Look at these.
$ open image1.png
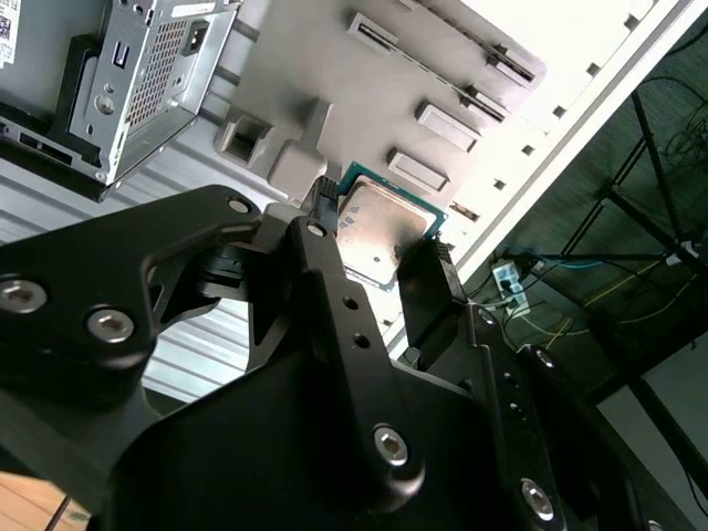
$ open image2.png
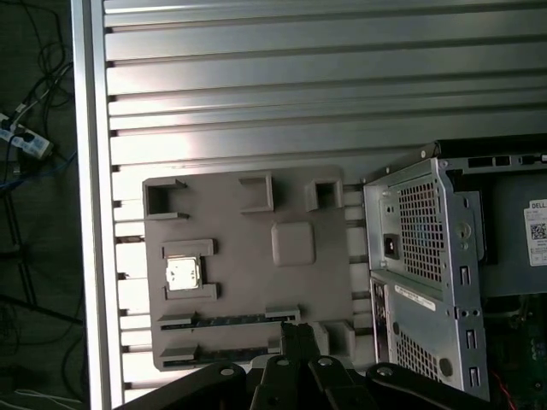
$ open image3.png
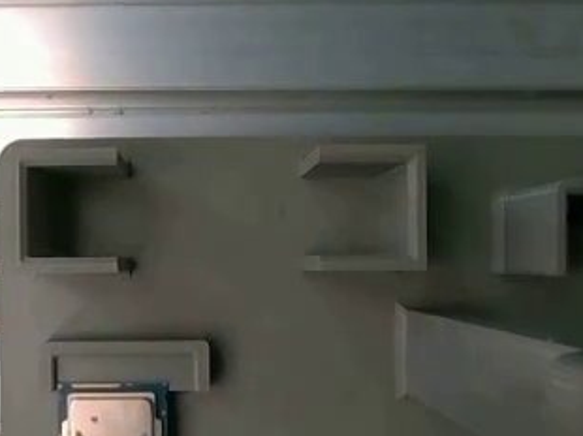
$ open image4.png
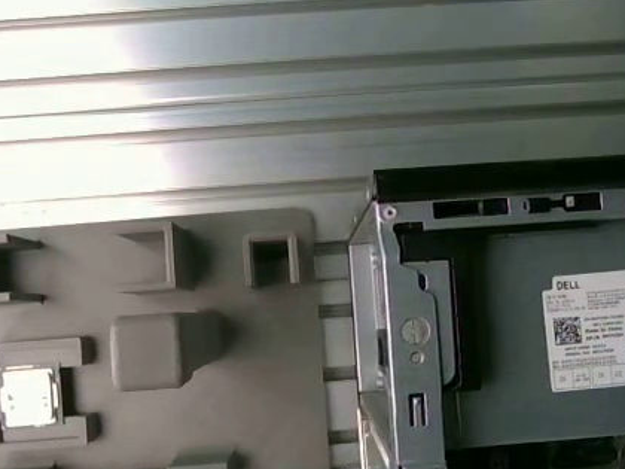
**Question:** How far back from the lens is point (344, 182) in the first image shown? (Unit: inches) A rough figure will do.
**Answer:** 6in

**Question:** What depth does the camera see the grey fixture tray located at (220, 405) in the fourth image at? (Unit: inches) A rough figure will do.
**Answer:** 14in

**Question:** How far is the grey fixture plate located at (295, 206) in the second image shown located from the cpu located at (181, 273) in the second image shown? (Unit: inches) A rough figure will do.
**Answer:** 6in

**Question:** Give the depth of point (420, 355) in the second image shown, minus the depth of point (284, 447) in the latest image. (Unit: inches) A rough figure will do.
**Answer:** -4in

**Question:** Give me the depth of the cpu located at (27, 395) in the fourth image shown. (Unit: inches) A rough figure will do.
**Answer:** 14in

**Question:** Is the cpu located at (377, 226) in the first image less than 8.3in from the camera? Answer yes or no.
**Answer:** Yes

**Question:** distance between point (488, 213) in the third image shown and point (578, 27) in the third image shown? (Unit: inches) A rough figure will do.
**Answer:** 3in

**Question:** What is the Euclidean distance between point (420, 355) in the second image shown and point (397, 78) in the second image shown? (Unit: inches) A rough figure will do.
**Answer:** 12in

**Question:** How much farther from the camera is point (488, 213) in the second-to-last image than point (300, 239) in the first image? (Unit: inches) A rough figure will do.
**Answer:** 7in

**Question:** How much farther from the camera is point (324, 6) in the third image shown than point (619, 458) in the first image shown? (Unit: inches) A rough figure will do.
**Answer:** 7in

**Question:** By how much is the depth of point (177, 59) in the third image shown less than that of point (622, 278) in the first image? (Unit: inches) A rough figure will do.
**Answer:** 47in

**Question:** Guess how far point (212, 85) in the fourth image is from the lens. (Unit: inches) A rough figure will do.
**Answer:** 15in

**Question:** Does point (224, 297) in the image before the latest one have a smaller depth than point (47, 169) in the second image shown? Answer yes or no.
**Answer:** Yes

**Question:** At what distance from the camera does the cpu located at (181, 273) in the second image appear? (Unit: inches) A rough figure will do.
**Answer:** 14in

